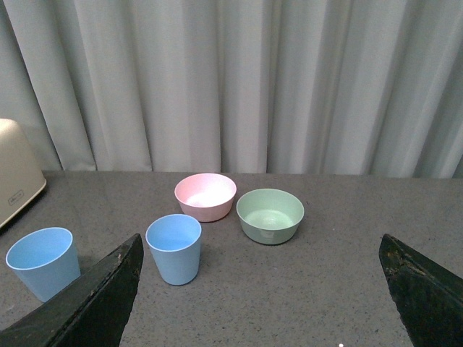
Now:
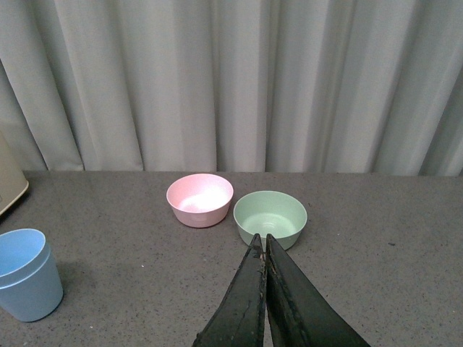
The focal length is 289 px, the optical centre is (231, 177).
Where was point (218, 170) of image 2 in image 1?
[222, 171]
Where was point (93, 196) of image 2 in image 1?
[106, 194]
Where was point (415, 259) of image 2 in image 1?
hidden
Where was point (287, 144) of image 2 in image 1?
[287, 147]
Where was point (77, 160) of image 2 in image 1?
[91, 160]
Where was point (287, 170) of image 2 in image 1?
[287, 172]
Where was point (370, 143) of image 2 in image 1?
[365, 146]
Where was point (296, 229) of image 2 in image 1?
[293, 223]
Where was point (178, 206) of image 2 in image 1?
[185, 201]
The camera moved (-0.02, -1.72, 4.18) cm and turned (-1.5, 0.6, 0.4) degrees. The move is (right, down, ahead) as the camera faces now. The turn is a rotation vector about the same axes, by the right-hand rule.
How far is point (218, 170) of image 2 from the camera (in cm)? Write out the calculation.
Same point in image 1: (222, 171)
Lens distortion: small
Corrected for the turn = (222, 171) rotated by (1.5, -0.6, -0.4) degrees = (219, 163)
Disparity in y = 163 - 170 = -7 px, too small to triangulate
Depth by eye ≈ 71.1 cm
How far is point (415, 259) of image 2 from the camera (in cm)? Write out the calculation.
Same point in image 1: hidden, so can't triangulate
Depth by eye ≈ 44.1 cm
